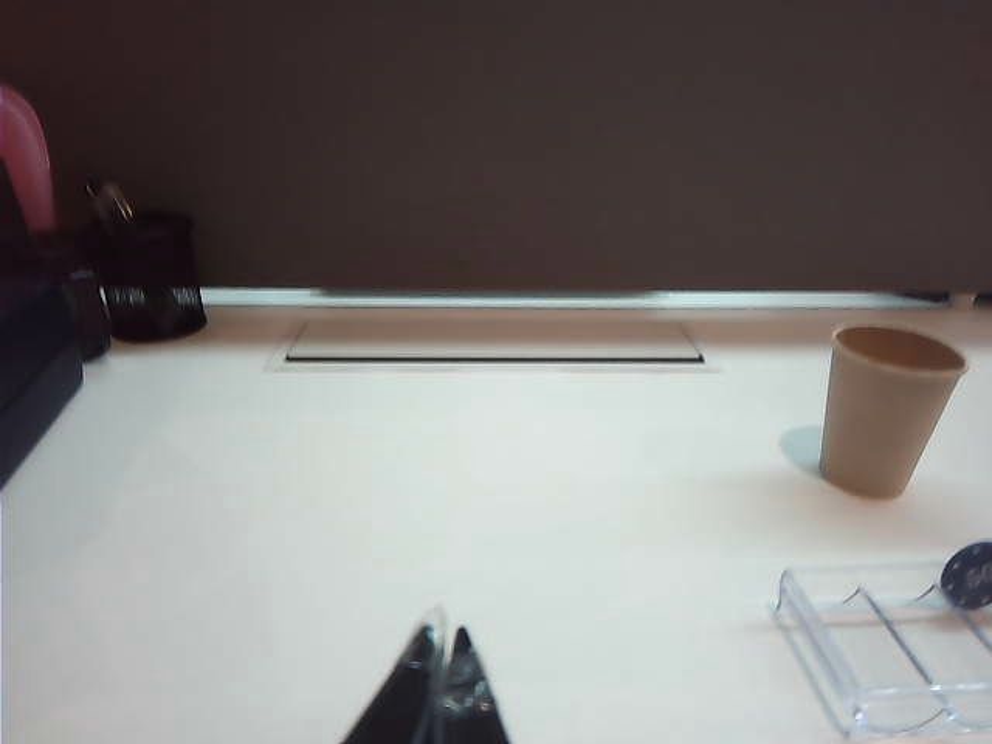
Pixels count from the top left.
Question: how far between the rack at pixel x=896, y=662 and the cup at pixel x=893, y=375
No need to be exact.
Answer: 6 inches

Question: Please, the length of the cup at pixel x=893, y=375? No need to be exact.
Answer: 4 inches

